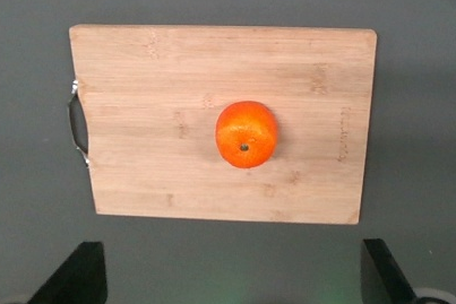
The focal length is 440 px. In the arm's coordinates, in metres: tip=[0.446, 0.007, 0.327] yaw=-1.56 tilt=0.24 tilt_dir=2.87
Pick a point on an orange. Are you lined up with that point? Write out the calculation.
Orange: at (247, 135)
Spot straight below the gripper: (272, 66)
Gap right in the picture ≈ -0.024 m
Gap up in the picture ≈ -0.059 m
Picture right, in the arm's axes = (cos(yaw), sin(yaw)) = (cos(-1.56), sin(-1.56)) = (0.011, -1.000)
Picture up, in the arm's axes = (-sin(yaw), cos(yaw)) = (1.000, 0.011)
Move = gap right · picture right + gap up · picture up = -0.024 · (0.011, -1.000) + (-0.059) · (1.000, 0.011) = (-0.059, 0.023) m
Goal = tip + move = (0.446, 0.007) + (-0.059, 0.023) = (0.387, 0.030) m
Length of the move = √((-0.059)² + 0.023²) = 0.063 m
Lined up (within 0.02 m)? 0.063 ≥ 0.02, so no
